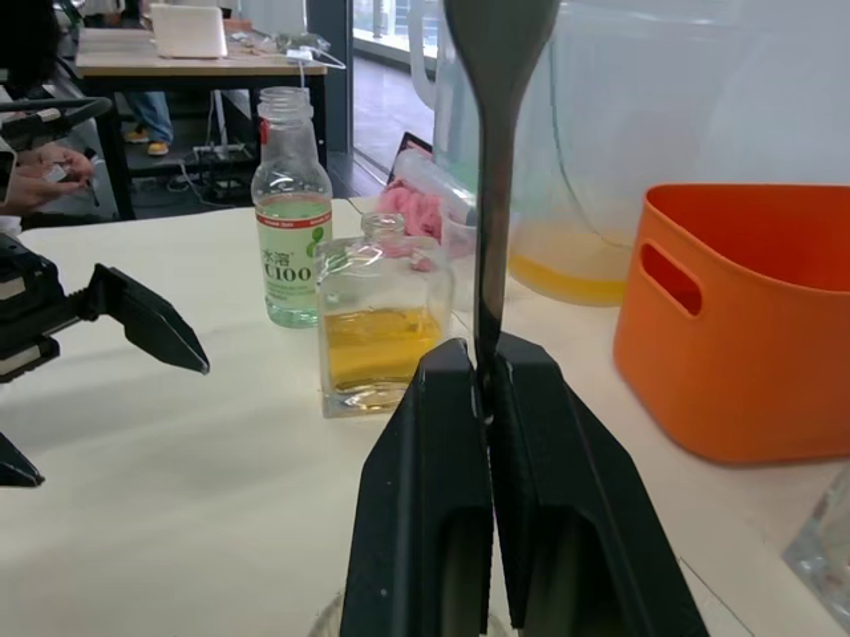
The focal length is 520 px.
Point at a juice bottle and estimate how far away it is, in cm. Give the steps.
Location: (294, 210)
Edges: (288, 87), (295, 327)
Span in the image = sqrt((295 - 288)^2 + (327 - 87)^2) = 240 px
True span ≈ 19.4 cm
Distance = focal length * true span / span in the image = 520 * 19.4 / 240 = 42.0 cm
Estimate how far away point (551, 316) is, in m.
0.520
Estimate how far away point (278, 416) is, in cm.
37.0
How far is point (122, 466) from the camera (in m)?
0.319
